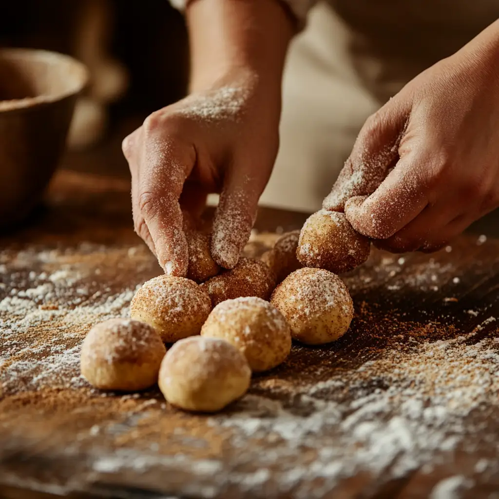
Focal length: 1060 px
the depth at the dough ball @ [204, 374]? approximately 50.8 cm
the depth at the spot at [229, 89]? approximately 66.2 cm
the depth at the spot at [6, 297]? approximately 65.0 cm
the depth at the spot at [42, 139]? approximately 74.5 cm
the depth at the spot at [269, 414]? approximately 51.6 cm
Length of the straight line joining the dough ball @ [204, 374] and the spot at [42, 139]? approximately 30.1 cm
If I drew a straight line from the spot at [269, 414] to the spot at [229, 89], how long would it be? approximately 23.3 cm
